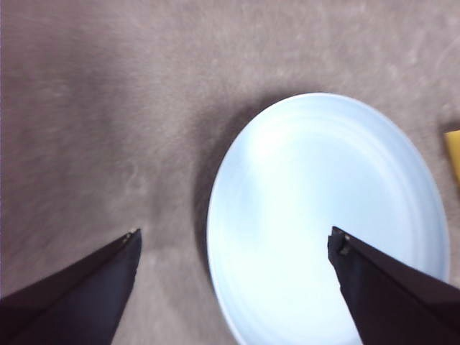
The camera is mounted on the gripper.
How much left-right adjustment before the fingers are lined up with the plate at x=323, y=222?
(a) 6.8 centimeters to the right (b) 6.8 centimeters to the left
-> (a) 6.8 centimeters to the right
What is the depth gap between the gripper fingertips and the plate at x=323, y=222, along the approach direction only?
(a) 22.8 centimeters (b) 10.7 centimeters
-> (b) 10.7 centimeters
